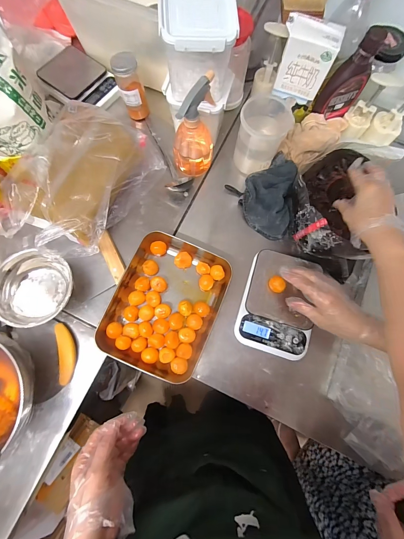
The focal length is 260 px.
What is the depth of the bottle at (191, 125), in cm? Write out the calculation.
Endpoints: (201, 76), (200, 175)
Physical span ~ 19.6 cm
Span in the image = sqrt((201 - 200)**2 + (175 - 76)**2) = 99 px
Depth = focal length * physical span / span in the image = 260 * 19.6 / 99 = 51.5 cm
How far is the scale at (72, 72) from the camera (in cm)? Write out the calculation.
Endpoints: (56, 54), (106, 108)
Physical span ~ 17.5 cm
Span in the image = sqrt((106 - 56)**2 + (108 - 54)**2) = 74 px
Depth = focal length * physical span / span in the image = 260 * 17.5 / 74 = 61.5 cm
